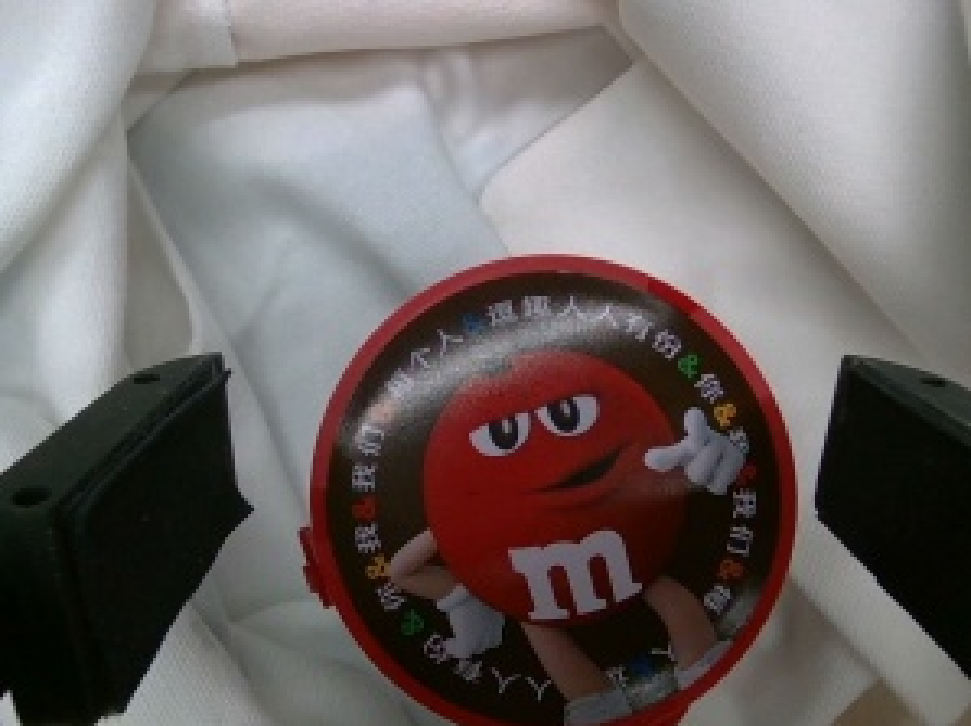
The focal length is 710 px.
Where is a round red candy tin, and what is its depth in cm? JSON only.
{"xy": [545, 538], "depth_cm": 8.8}
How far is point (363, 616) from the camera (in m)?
0.089
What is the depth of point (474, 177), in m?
0.179
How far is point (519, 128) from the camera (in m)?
0.180
